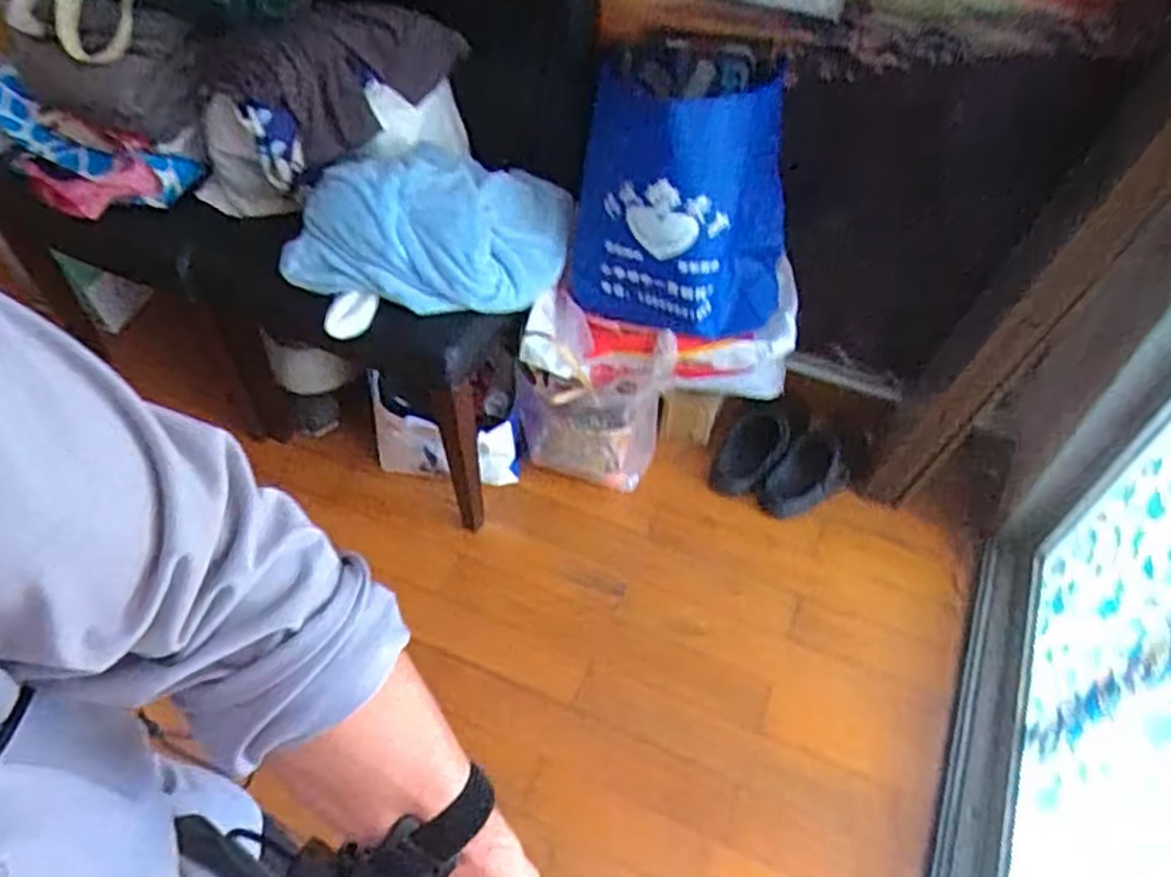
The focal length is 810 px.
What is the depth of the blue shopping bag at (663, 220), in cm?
121.9
